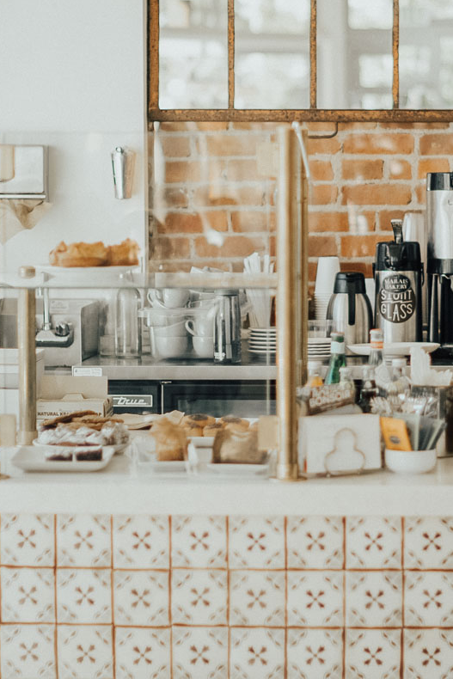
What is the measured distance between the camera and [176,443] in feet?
8.72

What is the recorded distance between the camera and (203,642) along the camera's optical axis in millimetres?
2636

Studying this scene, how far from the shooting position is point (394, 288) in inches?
155

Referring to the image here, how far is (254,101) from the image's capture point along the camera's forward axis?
4.47m

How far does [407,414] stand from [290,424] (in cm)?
24

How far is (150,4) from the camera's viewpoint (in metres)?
4.43

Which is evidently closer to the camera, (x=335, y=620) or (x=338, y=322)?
(x=335, y=620)

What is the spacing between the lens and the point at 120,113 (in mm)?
4414

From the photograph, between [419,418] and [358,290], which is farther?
[358,290]

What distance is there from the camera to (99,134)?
285cm

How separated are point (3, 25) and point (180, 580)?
242 cm

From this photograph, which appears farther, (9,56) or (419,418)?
(9,56)

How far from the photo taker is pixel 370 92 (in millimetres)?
4405

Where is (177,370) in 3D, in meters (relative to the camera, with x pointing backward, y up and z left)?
(-3.33, -0.07, 0.12)

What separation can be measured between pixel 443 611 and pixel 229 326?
2.97ft

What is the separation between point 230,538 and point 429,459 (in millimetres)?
417

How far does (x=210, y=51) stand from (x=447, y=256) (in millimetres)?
1118

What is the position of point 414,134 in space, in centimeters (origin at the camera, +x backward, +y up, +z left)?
(-442, 70, -64)

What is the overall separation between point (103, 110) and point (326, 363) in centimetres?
136

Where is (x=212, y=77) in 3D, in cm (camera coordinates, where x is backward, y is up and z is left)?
(-446, 90, 5)

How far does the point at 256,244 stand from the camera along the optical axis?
104 inches
